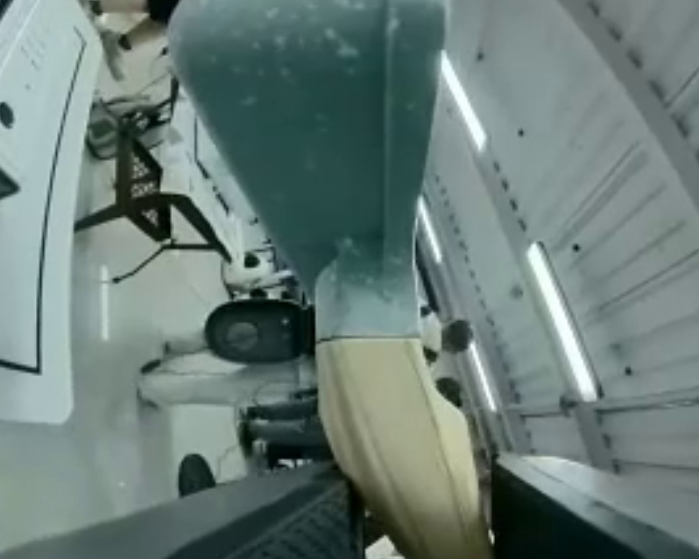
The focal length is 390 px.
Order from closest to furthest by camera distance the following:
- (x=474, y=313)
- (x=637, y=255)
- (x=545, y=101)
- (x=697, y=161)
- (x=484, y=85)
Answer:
(x=697, y=161) → (x=637, y=255) → (x=545, y=101) → (x=484, y=85) → (x=474, y=313)

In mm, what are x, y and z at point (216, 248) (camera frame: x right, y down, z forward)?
(-571, -132, 1710)

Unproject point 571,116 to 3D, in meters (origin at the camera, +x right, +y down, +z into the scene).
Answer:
(1.577, -1.196, 2.456)

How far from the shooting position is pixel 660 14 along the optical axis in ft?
4.612

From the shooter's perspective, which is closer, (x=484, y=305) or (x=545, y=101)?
(x=545, y=101)

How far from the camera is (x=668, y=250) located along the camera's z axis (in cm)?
184.7

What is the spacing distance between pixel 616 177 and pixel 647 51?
2.740 ft

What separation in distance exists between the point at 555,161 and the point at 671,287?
141.0 cm

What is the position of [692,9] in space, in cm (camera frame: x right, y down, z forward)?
(156.0, -130.0, 121.1)

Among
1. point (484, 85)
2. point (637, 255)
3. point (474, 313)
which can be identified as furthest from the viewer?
point (474, 313)

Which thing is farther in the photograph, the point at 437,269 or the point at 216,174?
the point at 437,269

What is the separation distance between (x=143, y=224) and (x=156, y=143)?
1.772 ft

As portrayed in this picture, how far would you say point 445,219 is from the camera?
16.020 feet

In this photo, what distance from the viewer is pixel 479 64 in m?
3.604

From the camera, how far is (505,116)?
11.255 ft

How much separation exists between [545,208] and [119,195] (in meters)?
3.118

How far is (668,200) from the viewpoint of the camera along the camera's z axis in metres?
1.758

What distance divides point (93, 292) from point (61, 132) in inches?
58.53

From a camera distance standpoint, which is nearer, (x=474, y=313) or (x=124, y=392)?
(x=124, y=392)

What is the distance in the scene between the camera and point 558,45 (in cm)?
232.7

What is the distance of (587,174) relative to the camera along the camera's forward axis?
245.9cm

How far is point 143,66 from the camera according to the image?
230.3 centimetres

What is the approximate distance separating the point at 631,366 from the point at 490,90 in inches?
114.05
